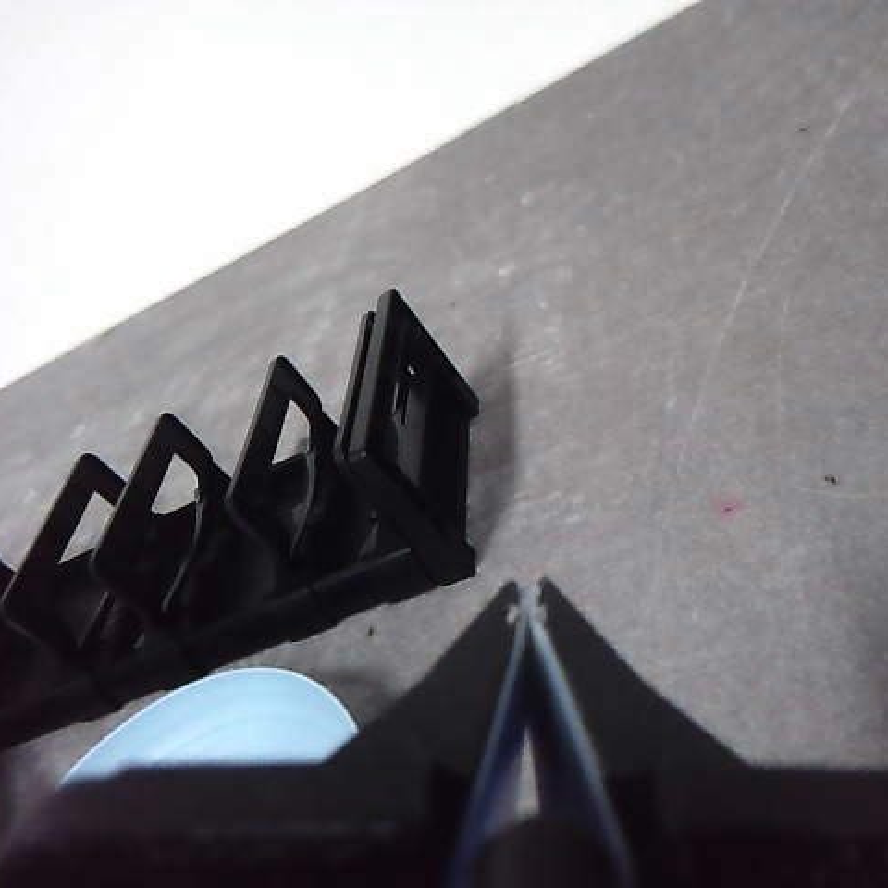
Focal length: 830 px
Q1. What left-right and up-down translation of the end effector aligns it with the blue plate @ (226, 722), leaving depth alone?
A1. You'd go 0.124 m left and 0.161 m down.

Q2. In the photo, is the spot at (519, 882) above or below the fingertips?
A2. In the photo, the spot at (519, 882) is below the fingertips.

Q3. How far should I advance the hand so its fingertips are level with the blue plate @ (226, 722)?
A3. Estimated 0.165 m.

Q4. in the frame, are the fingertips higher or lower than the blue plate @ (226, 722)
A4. The fingertips are higher in the frame.

